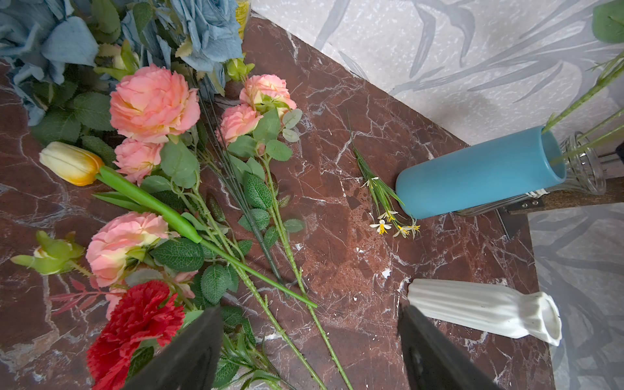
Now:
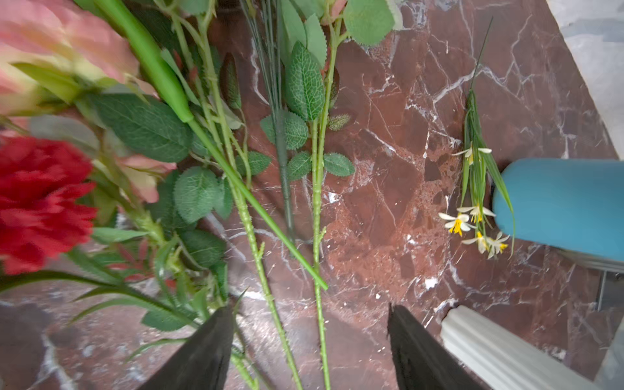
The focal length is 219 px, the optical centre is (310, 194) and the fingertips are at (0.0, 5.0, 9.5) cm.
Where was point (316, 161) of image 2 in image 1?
[280, 229]
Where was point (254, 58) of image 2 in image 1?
[223, 188]
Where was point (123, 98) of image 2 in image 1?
[164, 245]
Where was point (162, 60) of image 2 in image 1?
[182, 217]
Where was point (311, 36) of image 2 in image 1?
[253, 167]
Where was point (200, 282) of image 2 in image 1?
[235, 338]
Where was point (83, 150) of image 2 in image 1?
[160, 281]
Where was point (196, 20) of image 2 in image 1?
[191, 189]
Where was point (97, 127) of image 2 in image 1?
[159, 266]
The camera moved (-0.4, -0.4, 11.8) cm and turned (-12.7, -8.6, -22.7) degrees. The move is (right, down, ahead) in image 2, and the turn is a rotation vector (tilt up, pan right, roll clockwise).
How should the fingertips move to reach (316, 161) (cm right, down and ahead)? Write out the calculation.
Same point in image 1: (280, 229)
Lens distortion: small, but non-square pixels can throw off triangulation
Depth by eye ≈ 19.5 cm
Right of the camera ≈ 0.5 cm
Down from the camera ≈ -2.7 cm
Offset = (right, down, depth) - fingertips = (0.5, -2.7, 19.5) - (0.0, 5.0, 9.5) = (0.5, -7.7, 10.0) cm
Between the fingers? no
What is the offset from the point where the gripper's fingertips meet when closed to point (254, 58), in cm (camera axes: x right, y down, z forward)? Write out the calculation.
Same point in image 1: (223, 188)
Lens distortion: small, but non-square pixels can throw off triangulation
Depth by eye ≈ 17.9 cm
Right of the camera ≈ -4.6 cm
Down from the camera ≈ -10.5 cm
Offset = (right, down, depth) - fingertips = (-4.6, -10.5, 17.9) - (0.0, 5.0, 9.5) = (-4.6, -15.5, 8.4) cm
Between the fingers? no
